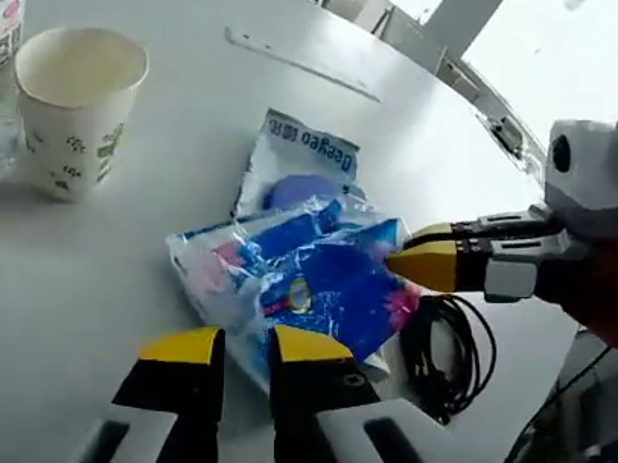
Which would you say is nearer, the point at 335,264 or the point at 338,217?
the point at 335,264

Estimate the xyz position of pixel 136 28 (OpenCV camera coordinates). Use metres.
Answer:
(-0.189, -0.229, 0.271)

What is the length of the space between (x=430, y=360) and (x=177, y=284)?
187mm

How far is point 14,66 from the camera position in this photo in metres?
0.076

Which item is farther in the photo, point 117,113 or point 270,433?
point 270,433

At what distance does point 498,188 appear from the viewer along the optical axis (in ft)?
2.352

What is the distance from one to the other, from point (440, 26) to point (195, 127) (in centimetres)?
328.9

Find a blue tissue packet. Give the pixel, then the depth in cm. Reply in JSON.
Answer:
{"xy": [323, 280], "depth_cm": 17.3}

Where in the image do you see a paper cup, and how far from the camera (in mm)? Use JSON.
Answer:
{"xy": [78, 107], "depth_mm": 93}

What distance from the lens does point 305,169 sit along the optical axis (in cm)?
27.0

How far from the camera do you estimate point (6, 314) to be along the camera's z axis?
0.096m

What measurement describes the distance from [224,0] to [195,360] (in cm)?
60.4

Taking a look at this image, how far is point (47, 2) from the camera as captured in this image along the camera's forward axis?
0.691 ft

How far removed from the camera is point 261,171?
0.231 metres

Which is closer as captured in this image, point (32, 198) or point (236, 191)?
point (32, 198)

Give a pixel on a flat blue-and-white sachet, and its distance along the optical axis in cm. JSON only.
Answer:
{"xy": [297, 156], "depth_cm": 27.0}

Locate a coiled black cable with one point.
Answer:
(449, 351)

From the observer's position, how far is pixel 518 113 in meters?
2.053

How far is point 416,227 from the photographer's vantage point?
0.344m

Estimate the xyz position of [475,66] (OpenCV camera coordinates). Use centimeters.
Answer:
(156.3, -136.0, 231.0)
